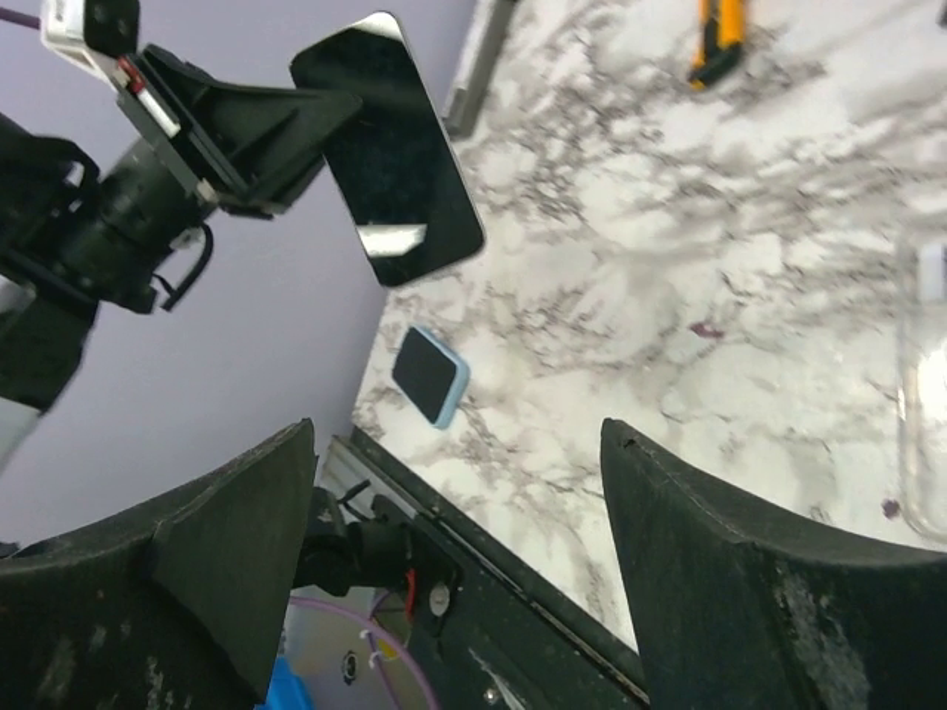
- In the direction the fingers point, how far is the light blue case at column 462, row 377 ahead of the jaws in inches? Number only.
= 11.3
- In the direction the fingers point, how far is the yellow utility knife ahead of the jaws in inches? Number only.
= 13.2
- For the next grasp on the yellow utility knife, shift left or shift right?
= right
